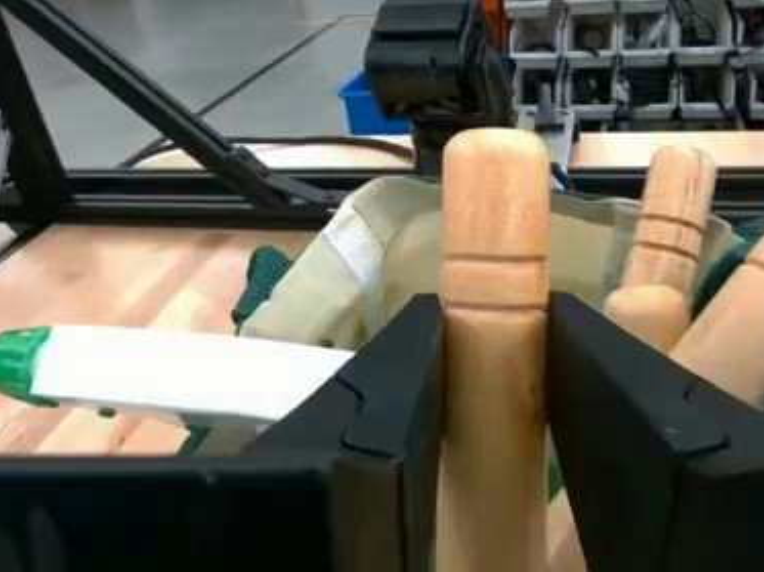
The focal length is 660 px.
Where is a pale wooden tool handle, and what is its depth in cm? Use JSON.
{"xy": [496, 273], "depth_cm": 10.1}
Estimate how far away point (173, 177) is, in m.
0.587
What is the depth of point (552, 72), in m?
2.046
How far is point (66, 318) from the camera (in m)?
0.450
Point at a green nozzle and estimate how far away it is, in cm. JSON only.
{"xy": [164, 372], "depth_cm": 11.8}
